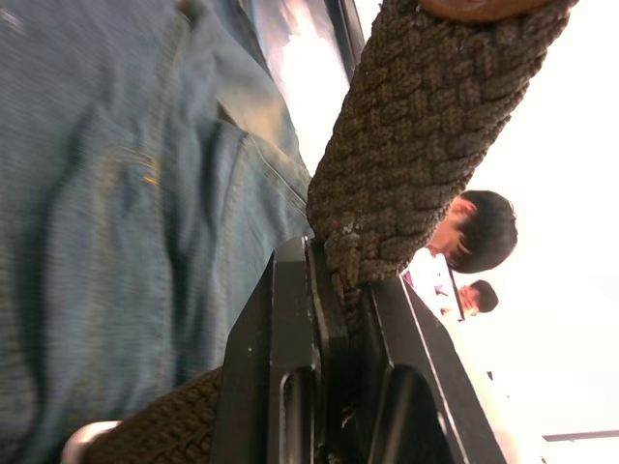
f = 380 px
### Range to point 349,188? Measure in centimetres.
The depth is 7.5 centimetres.

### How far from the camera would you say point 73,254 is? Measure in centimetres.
Approximately 13.7 centimetres.

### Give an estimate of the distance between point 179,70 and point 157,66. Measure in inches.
Approximately 0.6 inches.

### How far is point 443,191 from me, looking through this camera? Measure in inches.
Looks like 2.6 inches.

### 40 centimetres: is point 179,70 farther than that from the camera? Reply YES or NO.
NO.

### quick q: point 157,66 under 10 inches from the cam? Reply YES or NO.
YES.

